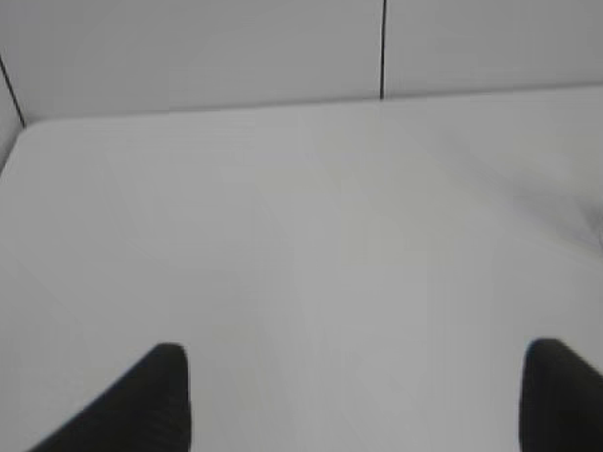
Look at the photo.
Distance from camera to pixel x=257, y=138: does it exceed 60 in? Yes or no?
No.
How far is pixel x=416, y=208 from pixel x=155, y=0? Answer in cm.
Approx. 33.6 cm.
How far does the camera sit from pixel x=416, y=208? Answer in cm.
Approx. 59.2 cm.
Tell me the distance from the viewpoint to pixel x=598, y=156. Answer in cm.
Approx. 63.5 cm.
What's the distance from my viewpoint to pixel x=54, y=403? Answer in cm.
Approx. 46.4 cm.
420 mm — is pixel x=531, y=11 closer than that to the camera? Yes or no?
No.
